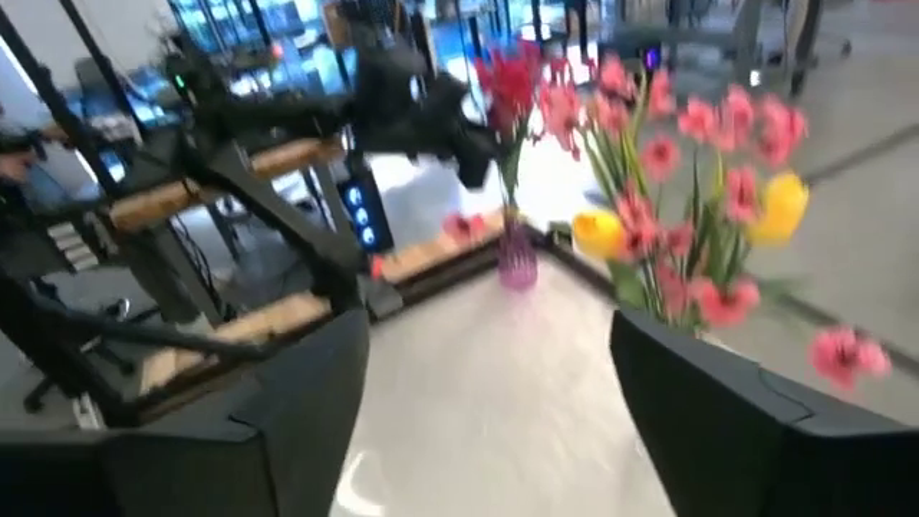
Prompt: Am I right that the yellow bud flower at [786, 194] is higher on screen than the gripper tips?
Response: yes

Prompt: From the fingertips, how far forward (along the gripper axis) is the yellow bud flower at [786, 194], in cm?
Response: 20.0 cm

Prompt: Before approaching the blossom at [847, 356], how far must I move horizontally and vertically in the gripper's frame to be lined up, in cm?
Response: right: 19.2 cm, then down: 7.8 cm

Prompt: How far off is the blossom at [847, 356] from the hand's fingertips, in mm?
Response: 235 mm

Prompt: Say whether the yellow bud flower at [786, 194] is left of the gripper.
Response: no

